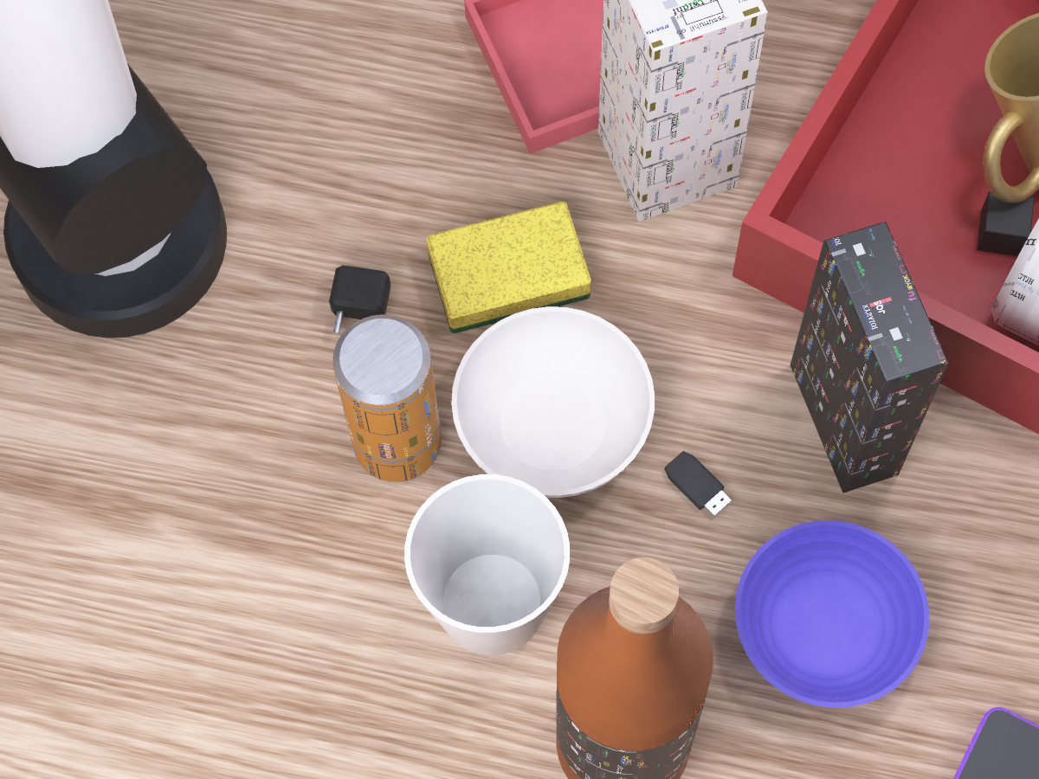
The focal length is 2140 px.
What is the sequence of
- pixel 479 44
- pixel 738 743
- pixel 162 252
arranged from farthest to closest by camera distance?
1. pixel 479 44
2. pixel 162 252
3. pixel 738 743

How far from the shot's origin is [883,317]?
111.7 centimetres

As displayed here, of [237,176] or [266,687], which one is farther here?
[237,176]

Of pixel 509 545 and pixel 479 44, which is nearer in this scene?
pixel 509 545

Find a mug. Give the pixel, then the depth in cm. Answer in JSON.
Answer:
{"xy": [1020, 112], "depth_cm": 125.7}

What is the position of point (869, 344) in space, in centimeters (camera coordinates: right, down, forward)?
(18.2, -2.3, 111.2)

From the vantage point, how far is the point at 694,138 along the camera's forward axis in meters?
1.26

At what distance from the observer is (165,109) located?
1.37m

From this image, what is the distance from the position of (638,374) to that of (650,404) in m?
0.03

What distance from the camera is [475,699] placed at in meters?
1.22

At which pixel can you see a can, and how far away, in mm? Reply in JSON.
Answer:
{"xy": [389, 397], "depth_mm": 1150}

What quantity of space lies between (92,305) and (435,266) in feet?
0.68

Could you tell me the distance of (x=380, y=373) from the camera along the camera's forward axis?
1.15m

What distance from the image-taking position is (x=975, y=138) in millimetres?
1349

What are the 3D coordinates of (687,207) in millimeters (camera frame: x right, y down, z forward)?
(105, -114, 1337)

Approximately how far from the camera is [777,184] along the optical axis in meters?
1.26

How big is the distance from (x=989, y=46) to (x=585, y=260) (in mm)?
299

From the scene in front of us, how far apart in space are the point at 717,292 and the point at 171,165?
34.6 centimetres

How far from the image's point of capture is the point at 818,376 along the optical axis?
123.6cm
